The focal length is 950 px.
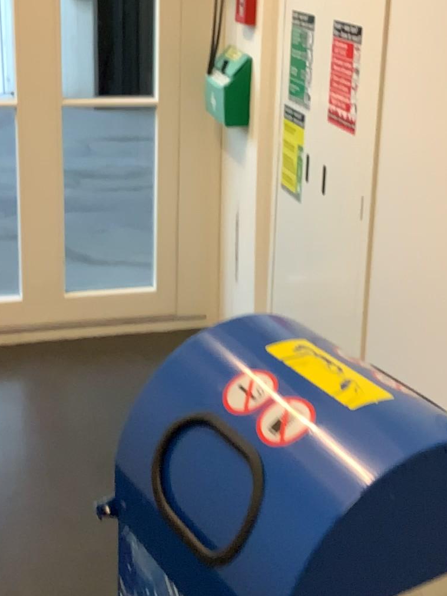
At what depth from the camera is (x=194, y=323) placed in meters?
3.86

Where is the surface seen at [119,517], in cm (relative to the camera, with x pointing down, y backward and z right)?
(28, -128, -14)

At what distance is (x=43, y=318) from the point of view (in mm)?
3746

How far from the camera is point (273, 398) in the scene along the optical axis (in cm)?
110

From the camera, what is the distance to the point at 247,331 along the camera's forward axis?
1.23m

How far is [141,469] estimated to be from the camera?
1198mm

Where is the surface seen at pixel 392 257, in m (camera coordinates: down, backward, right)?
(-0.10, -2.34, 0.42)

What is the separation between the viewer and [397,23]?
2199mm

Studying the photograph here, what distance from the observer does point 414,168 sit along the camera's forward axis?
2181 mm

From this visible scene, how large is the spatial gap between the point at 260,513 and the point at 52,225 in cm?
275

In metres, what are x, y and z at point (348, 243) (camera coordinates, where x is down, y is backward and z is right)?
(-0.15, -2.60, 0.34)

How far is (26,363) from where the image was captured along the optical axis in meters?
3.59

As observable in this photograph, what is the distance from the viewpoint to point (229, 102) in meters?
3.34
